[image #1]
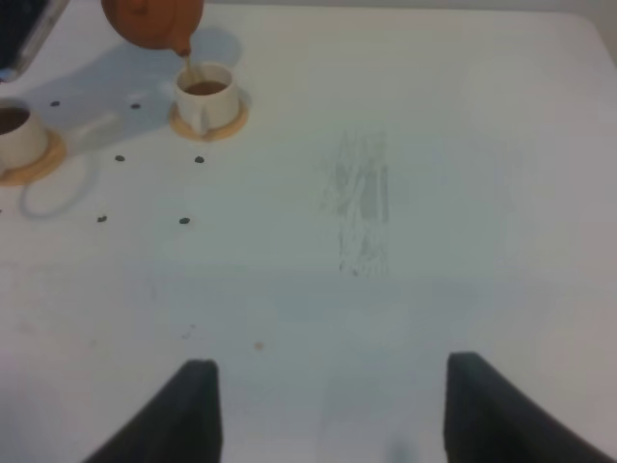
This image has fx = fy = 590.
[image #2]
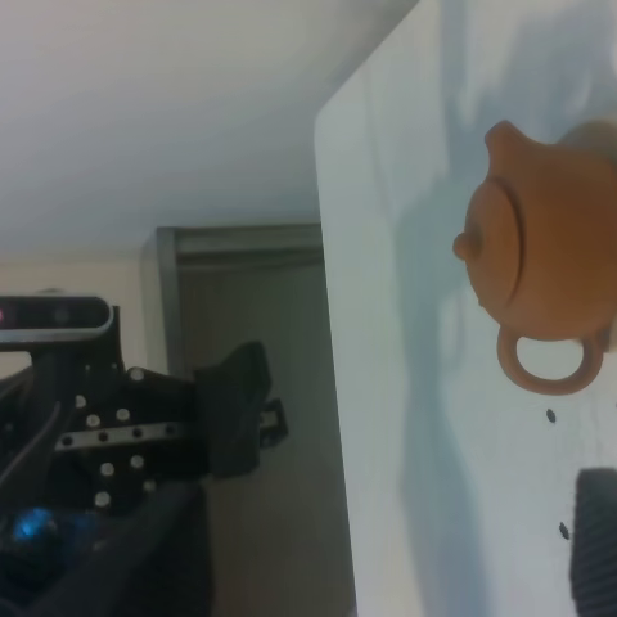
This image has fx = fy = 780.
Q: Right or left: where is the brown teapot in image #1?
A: left
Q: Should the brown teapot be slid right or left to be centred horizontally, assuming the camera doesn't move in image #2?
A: left
